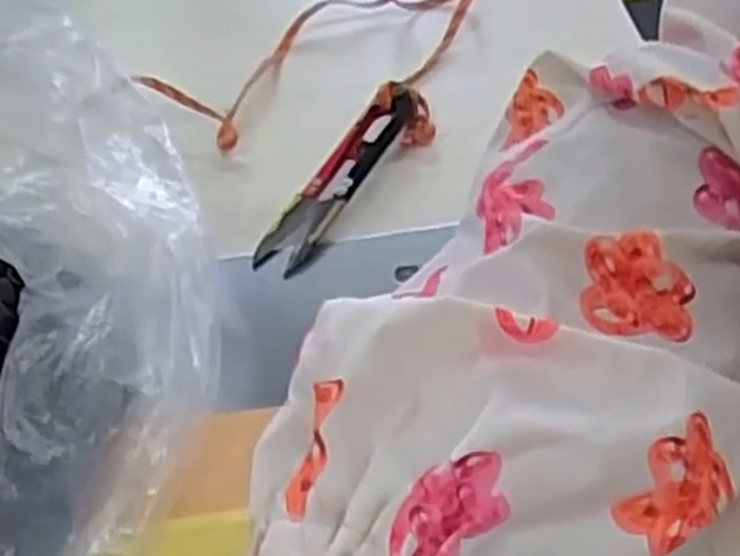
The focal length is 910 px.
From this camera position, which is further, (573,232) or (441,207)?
(441,207)

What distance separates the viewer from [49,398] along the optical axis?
0.253 m

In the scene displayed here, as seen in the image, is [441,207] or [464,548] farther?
[441,207]

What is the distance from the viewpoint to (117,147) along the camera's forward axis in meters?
0.315

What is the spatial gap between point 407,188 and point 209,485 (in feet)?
0.493

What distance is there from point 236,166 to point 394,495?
0.235m

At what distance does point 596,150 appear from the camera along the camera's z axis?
0.793 feet

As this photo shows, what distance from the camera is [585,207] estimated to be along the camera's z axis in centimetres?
23.2

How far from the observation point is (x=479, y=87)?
1.344ft

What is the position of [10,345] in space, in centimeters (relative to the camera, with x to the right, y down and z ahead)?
(-10.3, 2.0, 26.7)

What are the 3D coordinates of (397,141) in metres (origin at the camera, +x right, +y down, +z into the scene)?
(0.012, -0.055, 0.374)

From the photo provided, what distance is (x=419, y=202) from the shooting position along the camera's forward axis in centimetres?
35.3

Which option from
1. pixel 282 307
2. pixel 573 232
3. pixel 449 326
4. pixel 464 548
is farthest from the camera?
pixel 282 307

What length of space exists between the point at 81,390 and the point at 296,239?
107 mm

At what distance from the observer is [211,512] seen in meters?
0.255

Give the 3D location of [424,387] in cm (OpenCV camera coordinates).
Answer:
(1.2, 2.4, 19.3)

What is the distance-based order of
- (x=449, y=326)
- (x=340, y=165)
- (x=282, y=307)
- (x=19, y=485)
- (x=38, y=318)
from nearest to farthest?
1. (x=449, y=326)
2. (x=19, y=485)
3. (x=38, y=318)
4. (x=282, y=307)
5. (x=340, y=165)

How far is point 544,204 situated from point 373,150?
0.451 ft

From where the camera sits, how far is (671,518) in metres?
0.183

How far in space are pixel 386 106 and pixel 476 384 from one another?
0.694ft

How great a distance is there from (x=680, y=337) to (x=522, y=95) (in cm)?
10.1

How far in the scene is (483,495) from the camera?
178 millimetres

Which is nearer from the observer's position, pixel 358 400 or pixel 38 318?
pixel 358 400
